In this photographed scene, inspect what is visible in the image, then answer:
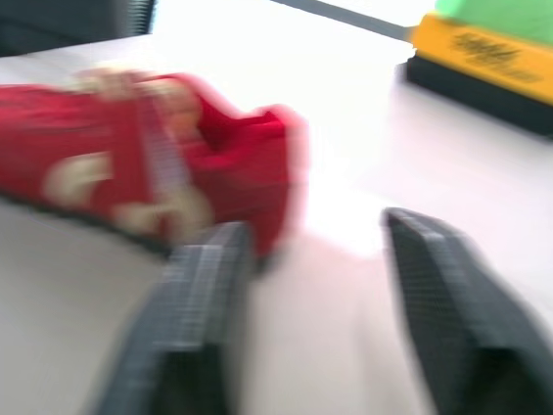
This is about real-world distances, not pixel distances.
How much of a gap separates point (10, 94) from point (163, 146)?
7.3 centimetres

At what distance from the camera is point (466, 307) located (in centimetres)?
6.0

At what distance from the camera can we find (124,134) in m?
0.113

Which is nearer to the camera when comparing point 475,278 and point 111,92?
point 475,278

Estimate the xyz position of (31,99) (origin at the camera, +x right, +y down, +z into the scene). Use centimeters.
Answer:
(-8.6, -3.8, 13.5)

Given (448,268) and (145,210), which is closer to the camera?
(448,268)

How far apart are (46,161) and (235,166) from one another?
0.216ft

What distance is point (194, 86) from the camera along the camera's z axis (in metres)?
0.126

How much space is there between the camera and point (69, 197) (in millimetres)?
134

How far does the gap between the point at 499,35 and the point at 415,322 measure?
387mm

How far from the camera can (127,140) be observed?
0.113 m

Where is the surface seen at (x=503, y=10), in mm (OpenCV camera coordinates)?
(212, -184, 352)

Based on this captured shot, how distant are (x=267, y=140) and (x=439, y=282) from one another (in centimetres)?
7.0

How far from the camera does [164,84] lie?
0.383 ft

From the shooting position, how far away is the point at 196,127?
0.129 m

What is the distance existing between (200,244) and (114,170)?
0.061 m

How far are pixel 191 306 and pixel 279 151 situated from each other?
70 millimetres

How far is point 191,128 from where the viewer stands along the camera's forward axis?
0.414ft

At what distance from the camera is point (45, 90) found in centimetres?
13.9

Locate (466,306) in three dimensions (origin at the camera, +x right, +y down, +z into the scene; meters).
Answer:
(0.030, 0.016, 0.060)
